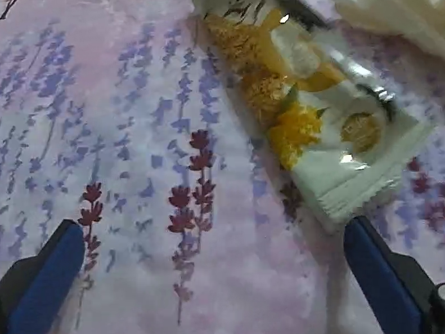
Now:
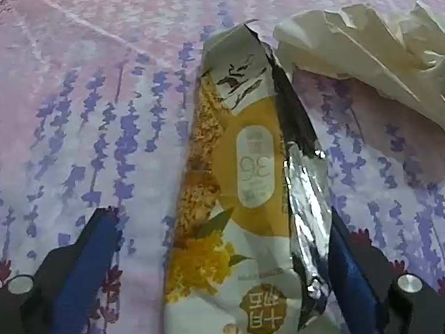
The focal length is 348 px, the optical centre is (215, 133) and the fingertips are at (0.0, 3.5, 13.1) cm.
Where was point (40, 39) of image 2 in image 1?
out of view
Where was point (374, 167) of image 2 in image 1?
[419, 107]
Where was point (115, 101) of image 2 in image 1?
[194, 47]
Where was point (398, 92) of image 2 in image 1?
[436, 48]
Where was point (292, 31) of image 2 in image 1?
out of view
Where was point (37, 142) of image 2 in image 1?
[122, 81]
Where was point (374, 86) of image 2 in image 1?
[416, 43]
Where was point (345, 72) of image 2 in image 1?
[392, 30]
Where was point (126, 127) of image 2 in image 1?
[206, 68]
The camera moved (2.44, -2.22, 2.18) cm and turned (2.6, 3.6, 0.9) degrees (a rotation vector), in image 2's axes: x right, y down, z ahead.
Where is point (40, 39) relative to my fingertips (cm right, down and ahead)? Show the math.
Same point in image 1: out of view, so can't triangulate
Depth by eye ~ 19.4 cm
Right of the camera ~ -11.1 cm
Down from the camera ~ -5.9 cm
Offset = (right, down, depth) - fingertips = (-11.1, -5.9, 19.4) - (0.0, 3.5, 13.1) = (-11.1, -9.4, 6.3) cm
Between the fingers? no
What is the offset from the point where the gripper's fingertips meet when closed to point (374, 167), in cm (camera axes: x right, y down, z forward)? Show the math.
Same point in image 1: (419, 107)
Lens distortion: too large to triangulate
Depth by eye ~ 13.8 cm
Right of the camera ~ 6.8 cm
Down from the camera ~ 1.5 cm
Offset = (right, down, depth) - fingertips = (6.8, 1.5, 13.8) - (0.0, 3.5, 13.1) = (6.8, -2.0, 0.7) cm
Between the fingers? no
